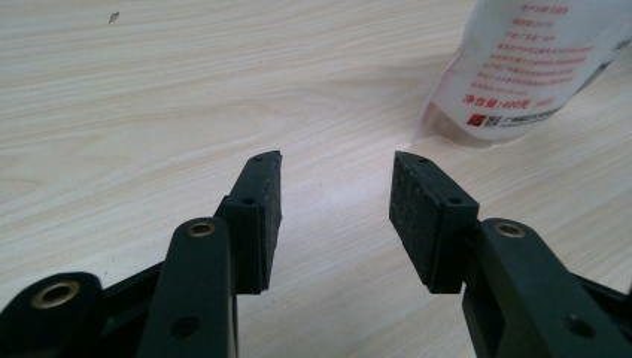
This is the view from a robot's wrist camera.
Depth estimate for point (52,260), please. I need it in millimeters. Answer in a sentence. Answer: From the lens, point (52,260) is about 140 millimeters away.
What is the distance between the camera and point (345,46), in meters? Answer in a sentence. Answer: In this image, the depth of point (345,46) is roughly 0.256 meters.
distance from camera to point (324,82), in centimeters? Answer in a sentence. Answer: Point (324,82) lies at roughly 22.8 centimeters from the camera.
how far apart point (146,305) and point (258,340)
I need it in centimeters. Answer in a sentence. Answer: Measured in 3D, the distance from point (146,305) to point (258,340) is 7.8 centimeters.
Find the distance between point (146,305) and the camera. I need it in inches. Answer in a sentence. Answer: Relative to the camera, point (146,305) sits at a depth of 2.6 inches.
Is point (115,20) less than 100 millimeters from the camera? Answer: no
